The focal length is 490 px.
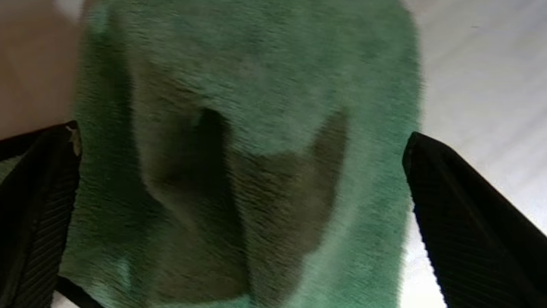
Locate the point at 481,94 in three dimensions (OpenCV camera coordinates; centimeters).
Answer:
(9.3, -2.7, 24.1)

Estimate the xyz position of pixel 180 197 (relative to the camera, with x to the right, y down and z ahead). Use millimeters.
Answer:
(-30, 14, 152)

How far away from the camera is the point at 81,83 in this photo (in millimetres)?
174

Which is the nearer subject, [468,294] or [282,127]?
[468,294]

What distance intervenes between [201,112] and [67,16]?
8.4 centimetres

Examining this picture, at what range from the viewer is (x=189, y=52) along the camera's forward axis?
0.432 ft

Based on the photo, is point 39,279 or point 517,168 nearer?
point 39,279

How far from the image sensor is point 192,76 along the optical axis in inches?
5.12

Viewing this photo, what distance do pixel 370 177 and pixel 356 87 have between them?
0.038 m

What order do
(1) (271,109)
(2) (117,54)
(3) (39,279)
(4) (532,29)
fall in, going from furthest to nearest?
1. (4) (532,29)
2. (2) (117,54)
3. (1) (271,109)
4. (3) (39,279)

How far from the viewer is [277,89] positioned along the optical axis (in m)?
0.136

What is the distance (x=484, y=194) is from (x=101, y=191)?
0.126 meters

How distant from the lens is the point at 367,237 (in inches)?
7.64

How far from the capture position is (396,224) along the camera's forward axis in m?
0.198

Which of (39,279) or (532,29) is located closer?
(39,279)

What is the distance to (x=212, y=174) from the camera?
0.150 meters

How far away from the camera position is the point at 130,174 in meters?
0.176

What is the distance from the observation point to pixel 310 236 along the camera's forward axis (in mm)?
150

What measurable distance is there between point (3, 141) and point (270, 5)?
0.111 metres

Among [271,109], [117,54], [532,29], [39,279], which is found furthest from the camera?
[532,29]

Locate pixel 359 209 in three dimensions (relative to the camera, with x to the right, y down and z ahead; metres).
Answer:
(0.030, 0.020, 0.182)

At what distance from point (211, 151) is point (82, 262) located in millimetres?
74
